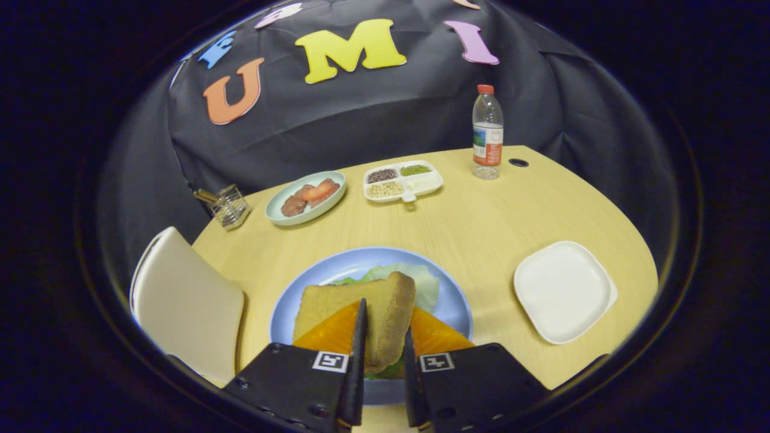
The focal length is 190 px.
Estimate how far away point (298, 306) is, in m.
0.18
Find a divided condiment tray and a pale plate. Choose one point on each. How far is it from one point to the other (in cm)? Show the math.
Divided condiment tray: at (394, 185), depth ≈ 37.6 cm
Pale plate: at (314, 179), depth ≈ 47.6 cm
Difference in the image plane ≈ 21.4 cm
Depth difference = 47.6 − 37.6 = 10.0 cm
Total distance = √(difference in the image plane² + depth difference²) = √(21.4² + 10.0²) = 23.6 cm
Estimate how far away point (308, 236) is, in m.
0.32
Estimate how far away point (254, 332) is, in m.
0.16
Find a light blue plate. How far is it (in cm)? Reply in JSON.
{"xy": [349, 263], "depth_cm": 22.4}
